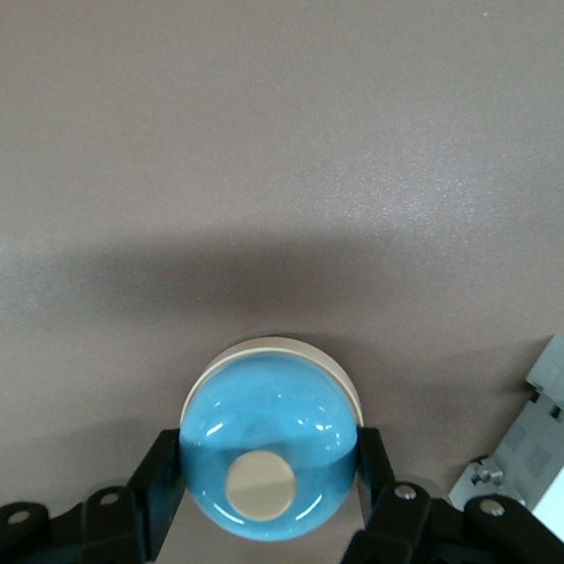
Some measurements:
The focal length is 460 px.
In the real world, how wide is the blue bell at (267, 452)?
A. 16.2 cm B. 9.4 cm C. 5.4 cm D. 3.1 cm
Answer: C
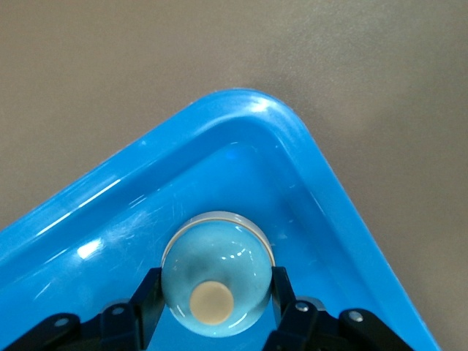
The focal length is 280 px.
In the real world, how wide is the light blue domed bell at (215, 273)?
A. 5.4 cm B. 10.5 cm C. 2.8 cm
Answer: A
